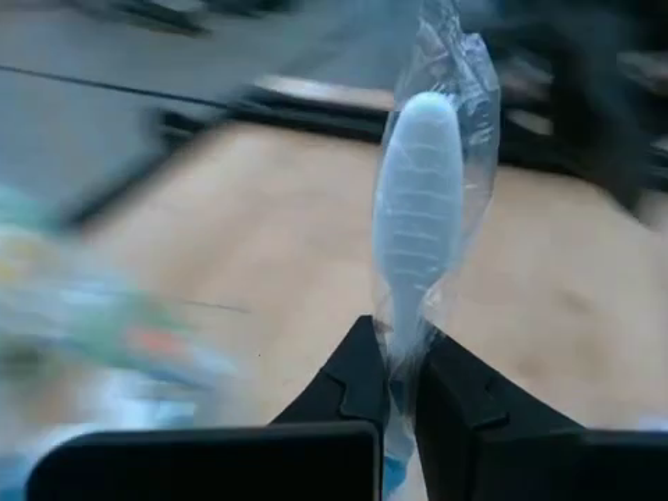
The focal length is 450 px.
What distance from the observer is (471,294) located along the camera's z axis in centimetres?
38.0

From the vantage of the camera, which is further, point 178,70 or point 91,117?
point 178,70

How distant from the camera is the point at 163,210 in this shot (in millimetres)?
487

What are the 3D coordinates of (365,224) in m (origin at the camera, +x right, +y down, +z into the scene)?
(0.032, -0.026, 0.460)

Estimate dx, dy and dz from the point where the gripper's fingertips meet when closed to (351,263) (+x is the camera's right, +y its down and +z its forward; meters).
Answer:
(0.002, -0.008, 0.305)

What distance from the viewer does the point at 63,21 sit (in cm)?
416.3

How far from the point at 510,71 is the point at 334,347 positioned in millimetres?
230

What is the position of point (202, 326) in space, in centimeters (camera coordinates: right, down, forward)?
(-10.4, 6.0, 36.2)

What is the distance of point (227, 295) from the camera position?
1.271ft

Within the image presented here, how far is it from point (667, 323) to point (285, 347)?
30.5cm

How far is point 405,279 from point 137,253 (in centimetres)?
40.0

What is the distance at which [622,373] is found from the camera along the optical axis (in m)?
0.314

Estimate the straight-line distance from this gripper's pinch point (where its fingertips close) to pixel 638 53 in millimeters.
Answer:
145

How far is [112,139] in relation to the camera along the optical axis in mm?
2474

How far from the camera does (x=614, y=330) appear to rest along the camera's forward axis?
34.4 centimetres

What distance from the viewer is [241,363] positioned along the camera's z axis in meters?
0.334

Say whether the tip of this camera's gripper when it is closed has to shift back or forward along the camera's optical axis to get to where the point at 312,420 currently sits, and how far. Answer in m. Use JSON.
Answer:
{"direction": "back", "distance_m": 0.049}

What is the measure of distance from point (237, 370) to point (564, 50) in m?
0.279

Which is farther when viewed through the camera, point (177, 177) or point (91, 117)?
point (91, 117)

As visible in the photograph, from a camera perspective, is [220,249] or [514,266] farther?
[220,249]

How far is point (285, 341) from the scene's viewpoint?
348mm

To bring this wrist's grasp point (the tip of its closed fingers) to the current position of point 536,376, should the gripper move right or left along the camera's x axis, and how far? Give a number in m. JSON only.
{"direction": "right", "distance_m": 0.131}

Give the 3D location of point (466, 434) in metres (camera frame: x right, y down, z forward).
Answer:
(0.018, 0.025, 0.060)

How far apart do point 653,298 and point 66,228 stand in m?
0.548

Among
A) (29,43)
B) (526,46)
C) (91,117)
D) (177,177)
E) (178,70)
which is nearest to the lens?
(526,46)

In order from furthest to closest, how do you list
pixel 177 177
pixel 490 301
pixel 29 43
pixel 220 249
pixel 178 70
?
pixel 29 43 > pixel 178 70 > pixel 177 177 > pixel 220 249 > pixel 490 301

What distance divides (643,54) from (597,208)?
0.354 metres
